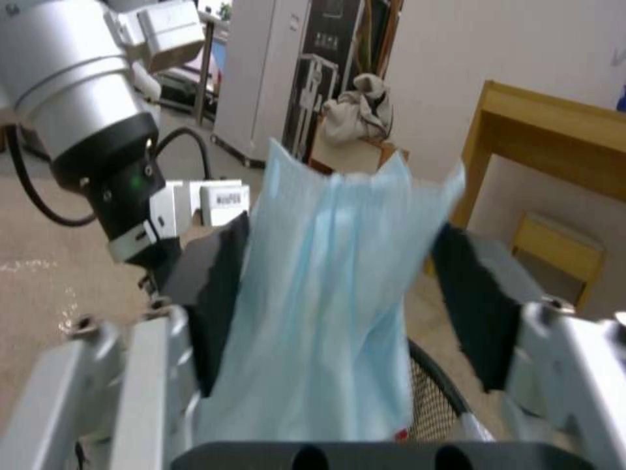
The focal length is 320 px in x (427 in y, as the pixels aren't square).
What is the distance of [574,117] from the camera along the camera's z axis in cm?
128.8

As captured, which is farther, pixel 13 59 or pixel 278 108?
pixel 278 108

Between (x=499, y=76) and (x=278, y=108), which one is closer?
(x=499, y=76)

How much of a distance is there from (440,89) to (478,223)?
0.73 meters

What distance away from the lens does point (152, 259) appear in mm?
237

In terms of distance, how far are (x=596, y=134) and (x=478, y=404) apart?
978 mm

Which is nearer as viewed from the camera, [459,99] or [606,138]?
[606,138]

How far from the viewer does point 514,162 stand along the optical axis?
6.073ft

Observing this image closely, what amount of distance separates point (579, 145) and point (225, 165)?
6.492 feet

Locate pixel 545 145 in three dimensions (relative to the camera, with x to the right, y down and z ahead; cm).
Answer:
(115.7, -33.8, 158.6)

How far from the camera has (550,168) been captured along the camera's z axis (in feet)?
5.36

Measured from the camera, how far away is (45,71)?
0.20 meters

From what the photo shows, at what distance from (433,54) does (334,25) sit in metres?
1.27

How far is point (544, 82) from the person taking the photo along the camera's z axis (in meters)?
1.74

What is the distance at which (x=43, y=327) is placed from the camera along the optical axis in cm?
68.2

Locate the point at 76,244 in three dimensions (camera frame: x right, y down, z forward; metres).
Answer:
(-0.722, 0.020, 0.954)

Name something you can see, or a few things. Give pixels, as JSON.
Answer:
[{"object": "pale blue face mask", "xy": [326, 294]}]

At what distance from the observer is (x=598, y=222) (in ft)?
5.26
